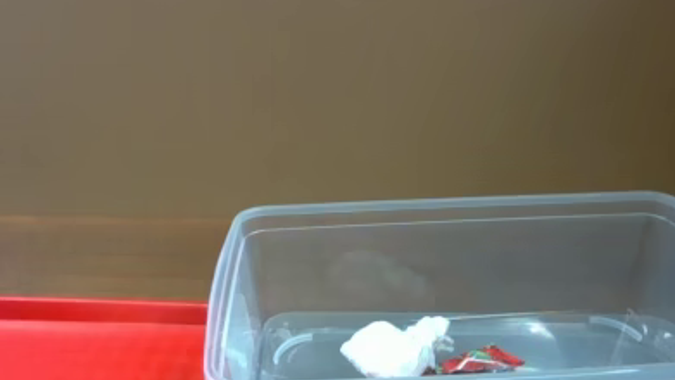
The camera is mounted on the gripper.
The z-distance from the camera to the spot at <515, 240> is 40 cm.
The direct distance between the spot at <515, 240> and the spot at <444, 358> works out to 10 cm.
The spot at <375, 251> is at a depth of 40 cm.
